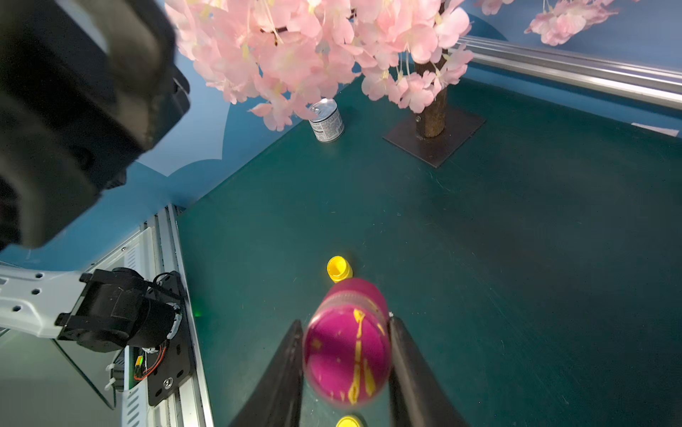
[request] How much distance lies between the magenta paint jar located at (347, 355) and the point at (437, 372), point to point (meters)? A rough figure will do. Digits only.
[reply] 0.26
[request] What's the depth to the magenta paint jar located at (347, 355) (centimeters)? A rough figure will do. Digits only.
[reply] 8
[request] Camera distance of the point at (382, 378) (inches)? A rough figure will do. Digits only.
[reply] 3
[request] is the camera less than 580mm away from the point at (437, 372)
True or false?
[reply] true
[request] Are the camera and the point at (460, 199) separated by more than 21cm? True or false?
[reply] true
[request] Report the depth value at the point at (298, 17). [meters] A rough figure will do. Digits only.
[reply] 0.17
